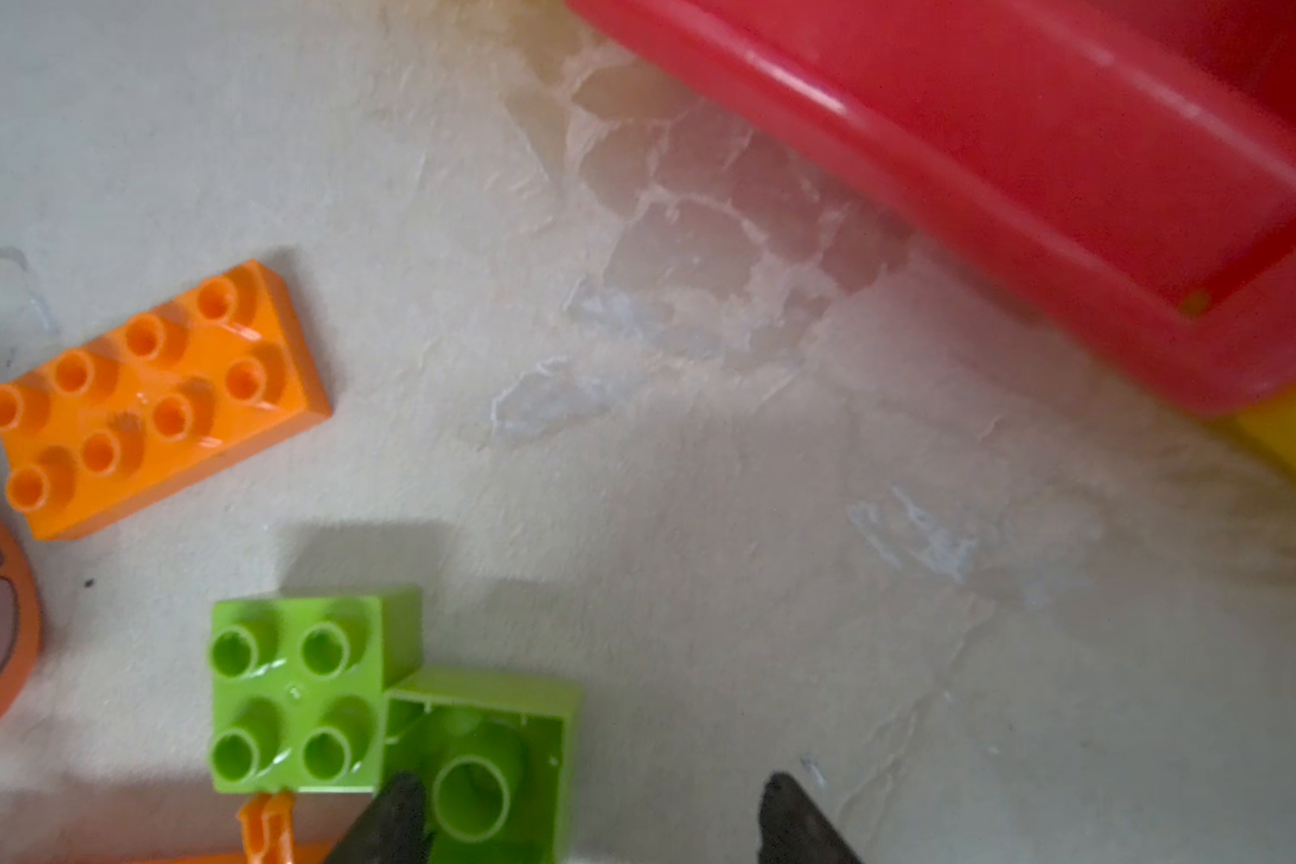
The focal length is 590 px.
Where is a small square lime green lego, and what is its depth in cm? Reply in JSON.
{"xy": [304, 658], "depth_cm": 10.1}
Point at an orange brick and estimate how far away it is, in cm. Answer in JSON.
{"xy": [183, 392], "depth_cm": 11.7}
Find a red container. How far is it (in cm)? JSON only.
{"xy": [1164, 146], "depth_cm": 7.4}
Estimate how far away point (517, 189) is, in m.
0.123
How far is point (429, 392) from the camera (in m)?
0.123
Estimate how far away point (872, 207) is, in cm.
11.8
